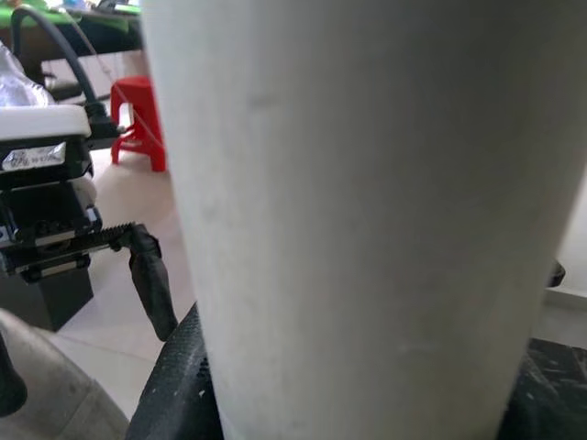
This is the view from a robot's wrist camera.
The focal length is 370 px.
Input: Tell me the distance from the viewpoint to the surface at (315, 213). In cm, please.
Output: About 4.8 centimeters.
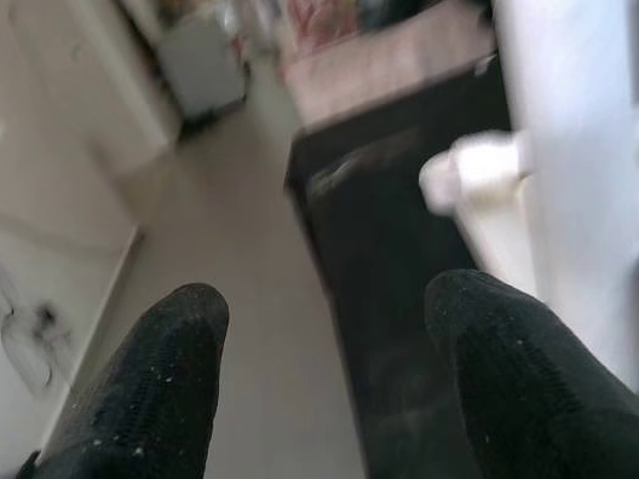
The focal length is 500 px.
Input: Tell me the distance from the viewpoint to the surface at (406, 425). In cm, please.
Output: About 35.6 centimeters.
